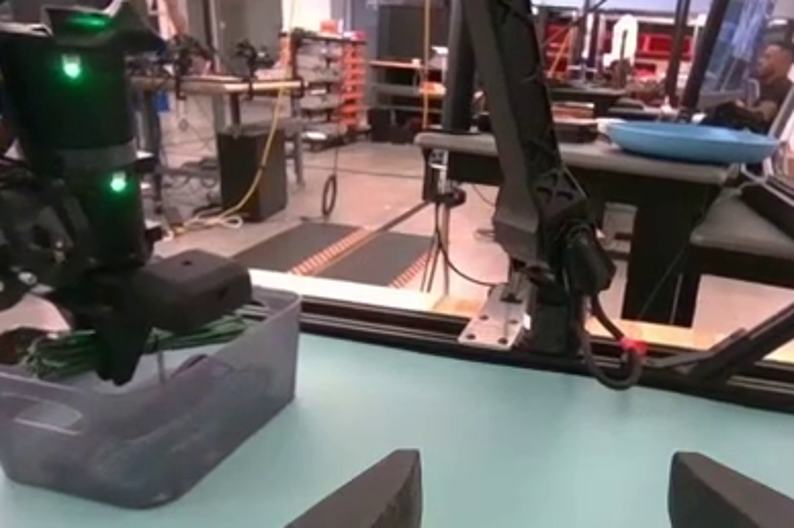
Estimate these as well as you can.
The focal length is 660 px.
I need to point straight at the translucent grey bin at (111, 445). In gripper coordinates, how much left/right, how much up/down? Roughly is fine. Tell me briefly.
Move the gripper 10in left and 5in down.
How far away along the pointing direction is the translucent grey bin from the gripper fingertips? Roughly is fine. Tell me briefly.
11in more.
